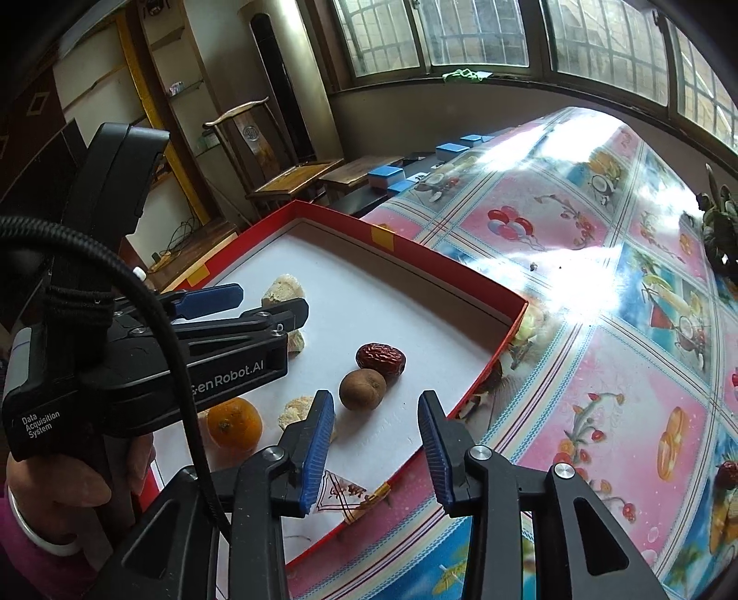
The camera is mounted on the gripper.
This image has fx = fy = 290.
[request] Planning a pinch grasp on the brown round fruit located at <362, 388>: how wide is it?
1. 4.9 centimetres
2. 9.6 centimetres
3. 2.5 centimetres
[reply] 3
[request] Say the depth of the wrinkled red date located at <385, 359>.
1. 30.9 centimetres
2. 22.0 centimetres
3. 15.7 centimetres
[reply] 3
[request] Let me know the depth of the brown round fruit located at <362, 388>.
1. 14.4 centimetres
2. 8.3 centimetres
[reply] 1
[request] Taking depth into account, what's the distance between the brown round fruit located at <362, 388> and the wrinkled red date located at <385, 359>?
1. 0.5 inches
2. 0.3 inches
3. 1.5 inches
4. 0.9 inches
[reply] 4
